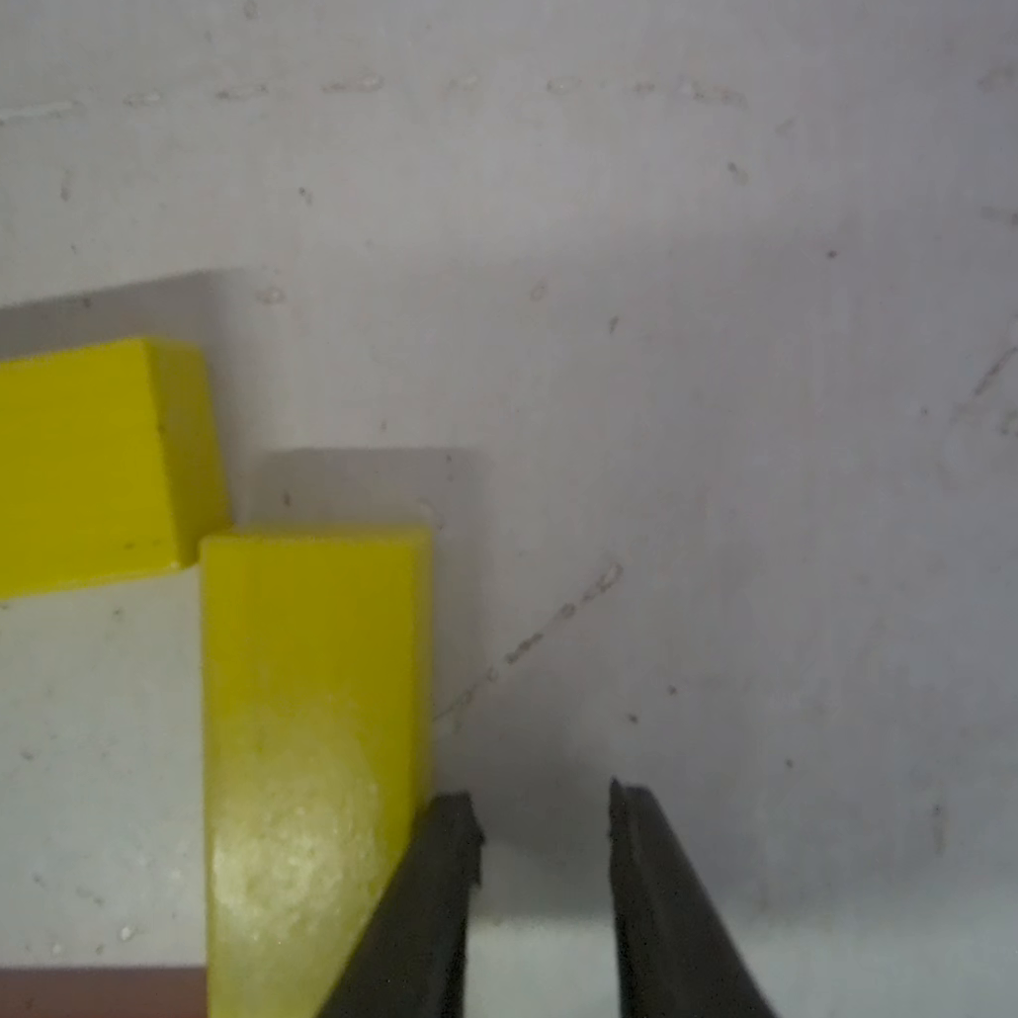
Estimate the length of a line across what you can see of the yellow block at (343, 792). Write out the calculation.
Actual size ≈ 2.9 cm
Edge pixels: (205, 795), (427, 791)
Size in pixels = √((427 - 205)² + (795 - 791)²) = 222 px
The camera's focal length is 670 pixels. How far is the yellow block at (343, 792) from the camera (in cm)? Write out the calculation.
Distance from the camera = focal length × actual size / size in pixels = 670 × 2.9 / 222 = 8.8 cm
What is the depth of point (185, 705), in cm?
10.2
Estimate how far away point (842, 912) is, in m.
0.101
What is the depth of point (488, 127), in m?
0.097
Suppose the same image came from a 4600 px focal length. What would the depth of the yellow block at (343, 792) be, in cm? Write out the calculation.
Distance from the camera = focal length × actual size / size in pixels = 4600 × 2.9 / 222 = 60.1 cm
